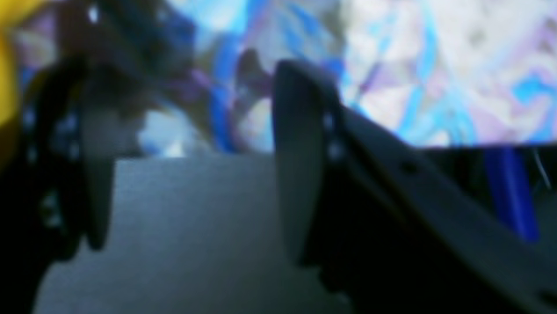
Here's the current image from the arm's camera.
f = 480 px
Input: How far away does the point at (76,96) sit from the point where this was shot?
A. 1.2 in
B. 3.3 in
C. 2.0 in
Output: B
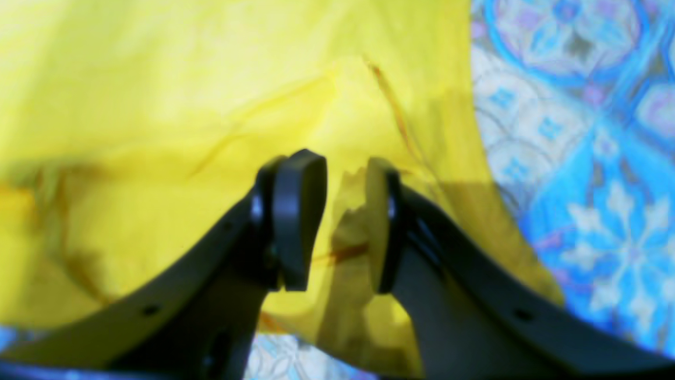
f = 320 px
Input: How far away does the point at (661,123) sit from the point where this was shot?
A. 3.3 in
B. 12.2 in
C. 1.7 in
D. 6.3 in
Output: D
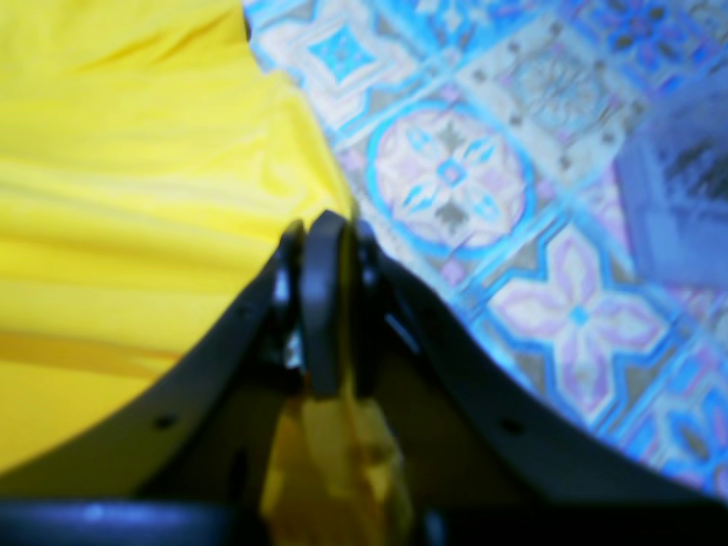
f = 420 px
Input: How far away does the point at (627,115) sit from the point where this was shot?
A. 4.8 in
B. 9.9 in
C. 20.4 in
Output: B
